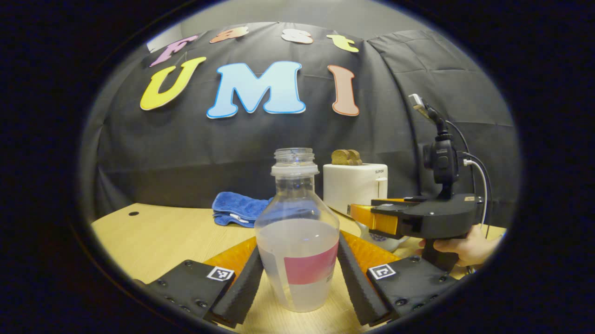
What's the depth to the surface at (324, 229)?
around 0.093 metres
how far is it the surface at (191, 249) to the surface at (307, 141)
around 0.534 metres
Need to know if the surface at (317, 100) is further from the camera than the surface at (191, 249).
yes
